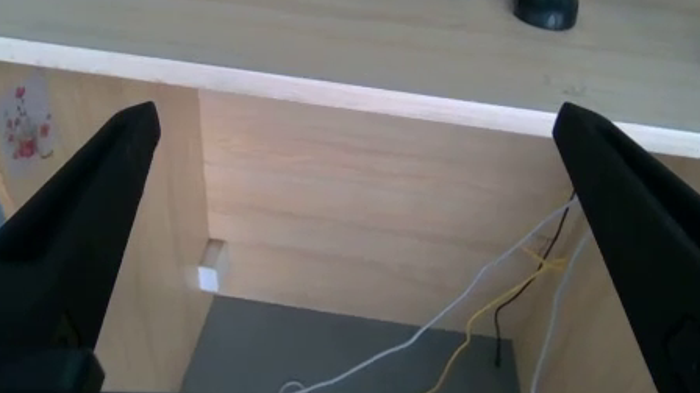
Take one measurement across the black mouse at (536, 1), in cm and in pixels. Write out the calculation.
Physical span ≈ 5.1 cm
Opposite edges: (513, 1), (577, 1)
Apparent span = 577 − 513 = 64 px
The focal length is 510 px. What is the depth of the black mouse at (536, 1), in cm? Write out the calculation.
Distance from the camera = focal length × physical span / apparent span = 510 × 5.1 / 64 = 40.6 cm
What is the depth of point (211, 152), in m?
0.951
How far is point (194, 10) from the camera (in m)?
0.390
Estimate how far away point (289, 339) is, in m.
1.138
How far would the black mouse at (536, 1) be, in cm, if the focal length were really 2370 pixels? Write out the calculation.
Distance from the camera = focal length × physical span / apparent span = 2370 × 5.1 / 64 = 188.9 cm
